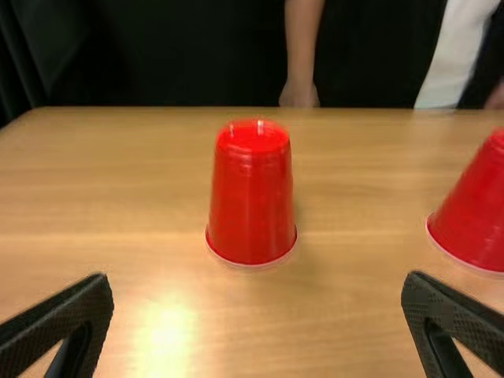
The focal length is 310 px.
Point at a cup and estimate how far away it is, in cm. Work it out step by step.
Location: (250, 231)
Edge pixels: (251, 120), (251, 265)
Size in pixels = 265 - 120 = 145 px
Physical size ≈ 13.1 cm
Distance = focal length * physical size / size in pixels = 310 * 13.1 / 145 = 28.0 cm
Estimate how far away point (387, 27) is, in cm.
55.3
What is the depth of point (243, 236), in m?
0.268
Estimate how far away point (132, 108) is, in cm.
58.5
